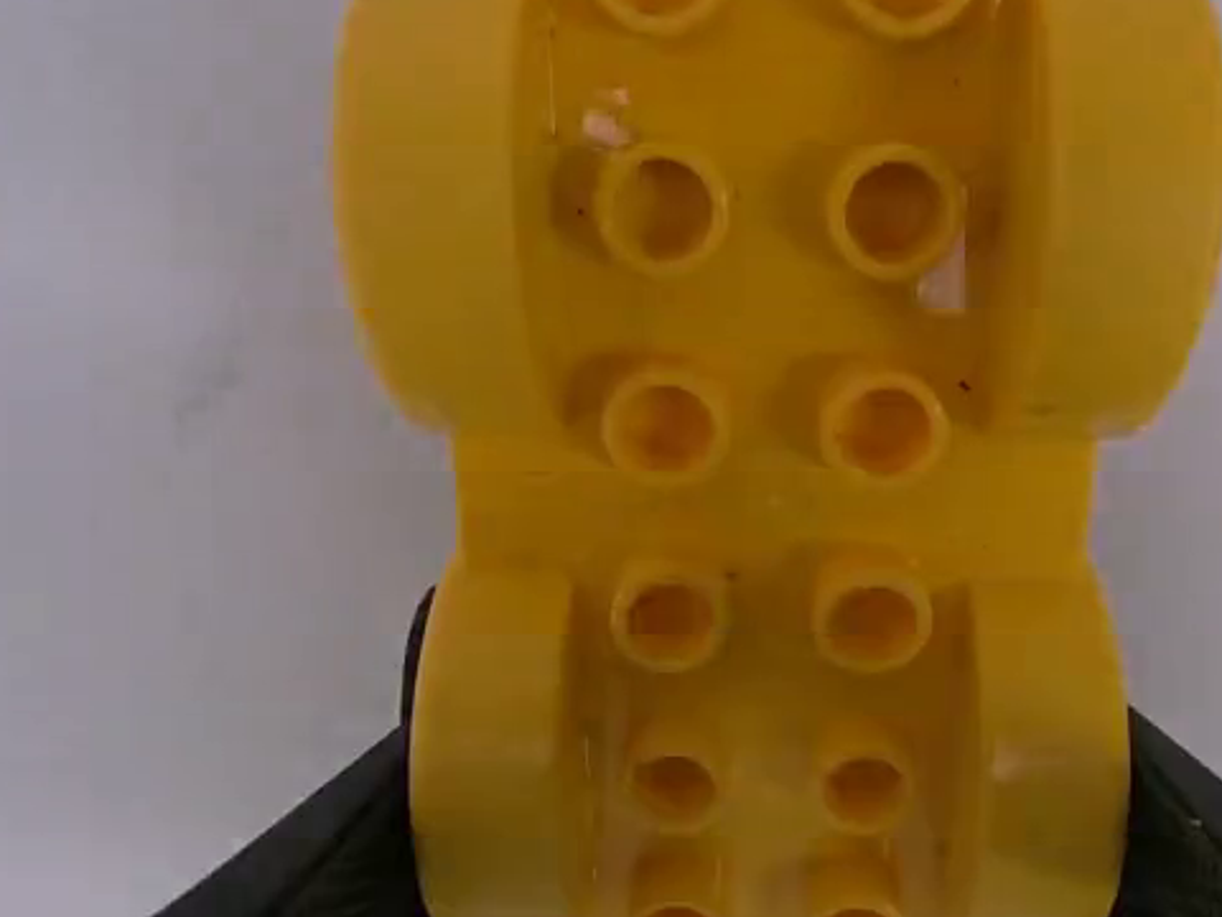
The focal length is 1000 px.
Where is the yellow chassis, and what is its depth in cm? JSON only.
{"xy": [772, 505], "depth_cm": 8.0}
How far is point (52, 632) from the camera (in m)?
0.127
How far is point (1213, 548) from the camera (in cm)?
11.6
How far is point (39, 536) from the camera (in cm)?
12.3
